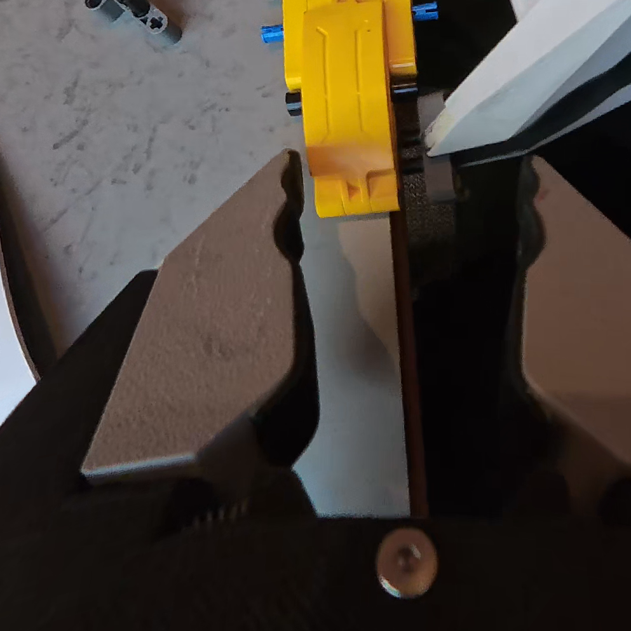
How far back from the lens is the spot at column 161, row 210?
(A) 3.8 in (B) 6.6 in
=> (B)
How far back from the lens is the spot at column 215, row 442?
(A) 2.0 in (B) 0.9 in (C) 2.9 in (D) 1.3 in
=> (C)
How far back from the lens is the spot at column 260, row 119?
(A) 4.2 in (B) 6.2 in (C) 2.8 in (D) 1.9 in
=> (B)
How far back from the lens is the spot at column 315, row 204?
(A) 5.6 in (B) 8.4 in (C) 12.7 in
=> (A)
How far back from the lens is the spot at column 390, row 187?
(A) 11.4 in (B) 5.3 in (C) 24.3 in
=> (B)
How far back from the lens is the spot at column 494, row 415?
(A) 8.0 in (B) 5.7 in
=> (B)
